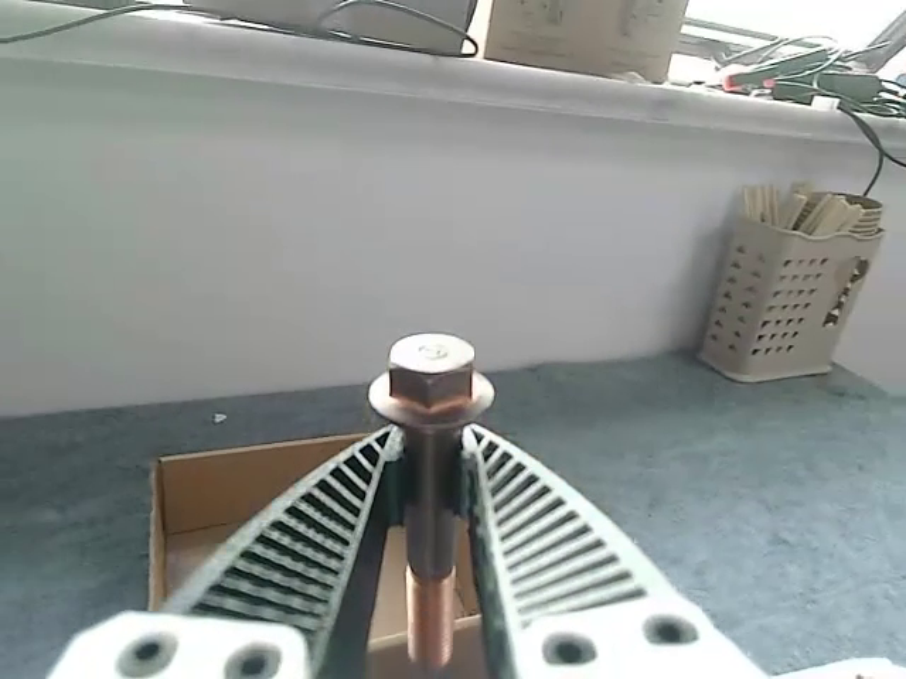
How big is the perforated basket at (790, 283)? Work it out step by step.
True size ≈ 15.2 cm
Edge pixels: (764, 379), (807, 236)
Size in the image = √((807 − 764)² + (379 − 236)²) = 149 px
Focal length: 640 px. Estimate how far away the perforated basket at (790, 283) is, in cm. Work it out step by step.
Depth = focal length × true size / size in the image = 640 × 15.2 / 149 = 65.3 cm
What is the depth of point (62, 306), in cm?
43.3
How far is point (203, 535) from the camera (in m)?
0.366
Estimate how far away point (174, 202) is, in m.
0.430
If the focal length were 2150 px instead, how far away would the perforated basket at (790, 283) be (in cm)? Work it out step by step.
Depth = focal length × true size / size in the image = 2150 × 15.2 / 149 = 219.3 cm
